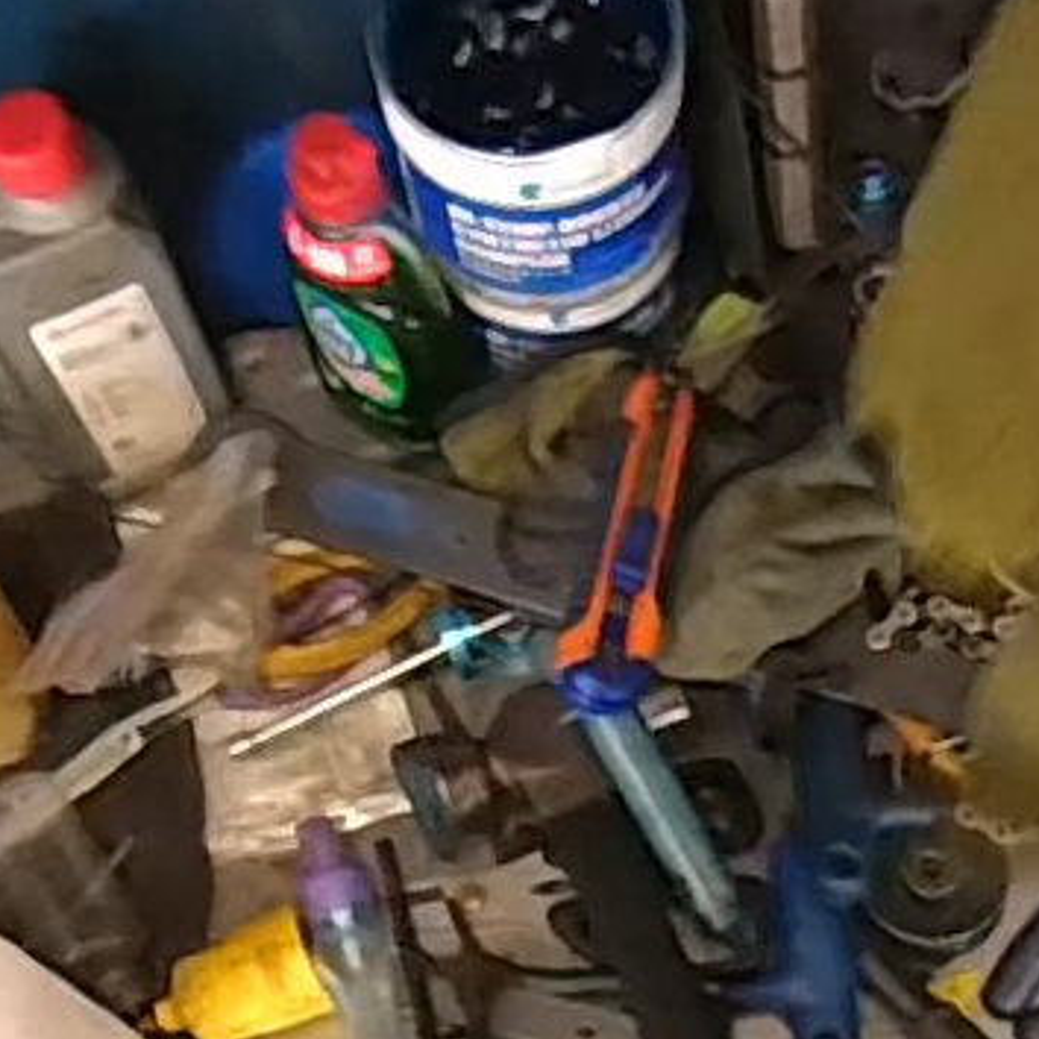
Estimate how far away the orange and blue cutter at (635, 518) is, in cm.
59.4
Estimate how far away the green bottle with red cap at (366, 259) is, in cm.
61.2
